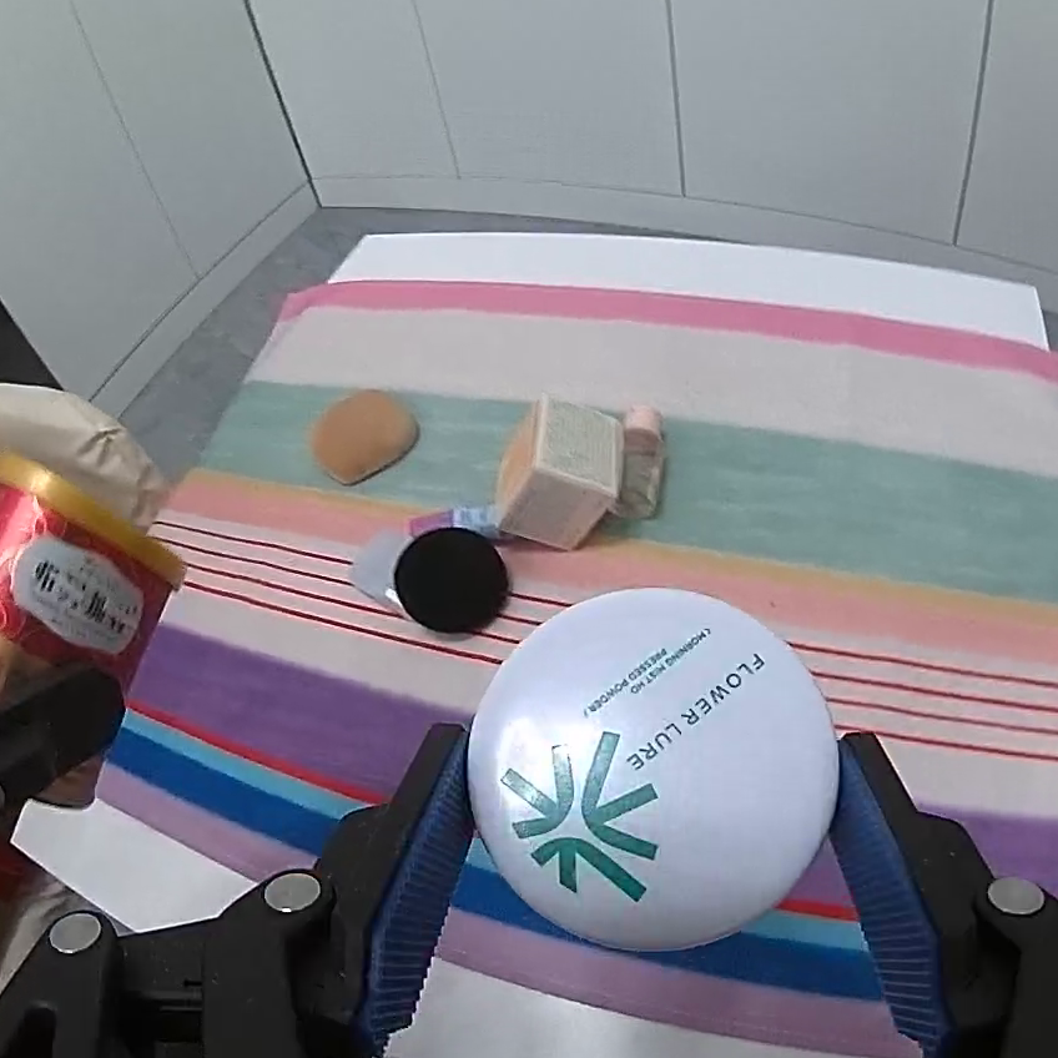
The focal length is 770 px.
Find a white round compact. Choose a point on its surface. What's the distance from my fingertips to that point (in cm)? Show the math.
Where the fingertips would meet: pixel (650, 757), depth ≈ 12.9 cm
White round compact: pixel (651, 749), depth ≈ 10.9 cm
Ahead = object depth - fingertip depth = 10.9 - 12.9 = -2.0 cm
Right of the fingertips ≈ 0.0 cm
Down from the fingertips ≈ -0.7 cm
Distance = sqrt(ahead^2 + right^2 + down^2) = sqrt((-2.0)^2 + 0.0^2 + (-0.7)^2) = 2.1 cm
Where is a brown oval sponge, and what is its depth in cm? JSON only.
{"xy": [361, 433], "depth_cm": 43.6}
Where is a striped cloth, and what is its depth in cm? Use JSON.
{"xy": [880, 489], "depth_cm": 39.3}
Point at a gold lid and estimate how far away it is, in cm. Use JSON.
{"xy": [20, 473], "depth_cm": 11.6}
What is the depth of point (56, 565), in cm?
11.7
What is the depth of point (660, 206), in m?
1.27
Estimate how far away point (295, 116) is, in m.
1.35
